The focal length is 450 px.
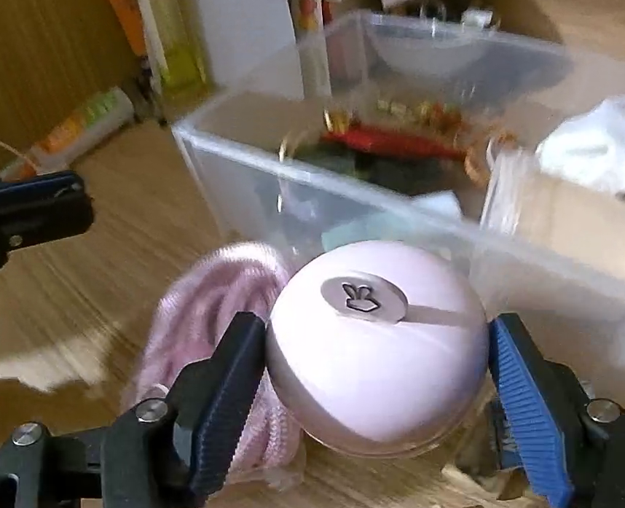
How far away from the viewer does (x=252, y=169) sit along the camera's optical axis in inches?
7.47

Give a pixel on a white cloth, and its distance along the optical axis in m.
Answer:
[622, 143], 0.156 m

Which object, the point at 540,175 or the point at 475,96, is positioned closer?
the point at 540,175

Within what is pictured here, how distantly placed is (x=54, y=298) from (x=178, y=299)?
122 millimetres

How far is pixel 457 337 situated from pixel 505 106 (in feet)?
0.703

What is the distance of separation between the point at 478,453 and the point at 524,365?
7.7 centimetres

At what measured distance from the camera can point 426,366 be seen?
98mm

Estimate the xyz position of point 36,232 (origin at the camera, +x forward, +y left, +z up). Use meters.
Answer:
(0.162, 0.116, 0.006)

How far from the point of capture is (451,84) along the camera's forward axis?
274mm

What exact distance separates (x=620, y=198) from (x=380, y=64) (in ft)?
0.656

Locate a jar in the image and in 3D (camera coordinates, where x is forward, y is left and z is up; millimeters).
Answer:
[564, 216], at (144, -91, 12)

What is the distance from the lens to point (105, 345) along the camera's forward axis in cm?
23.1

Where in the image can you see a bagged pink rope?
(214, 310)

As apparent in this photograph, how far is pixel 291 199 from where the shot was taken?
0.620 ft

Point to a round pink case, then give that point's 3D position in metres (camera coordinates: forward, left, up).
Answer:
(378, 347), at (0.102, -0.015, -0.022)

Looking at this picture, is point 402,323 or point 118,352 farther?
point 118,352

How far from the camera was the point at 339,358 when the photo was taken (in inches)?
4.06

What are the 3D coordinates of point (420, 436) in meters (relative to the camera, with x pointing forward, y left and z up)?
(0.098, -0.024, -0.044)

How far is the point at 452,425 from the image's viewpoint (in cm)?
10.1

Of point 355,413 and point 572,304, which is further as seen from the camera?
point 572,304

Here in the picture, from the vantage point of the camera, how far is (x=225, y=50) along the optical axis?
0.382 metres
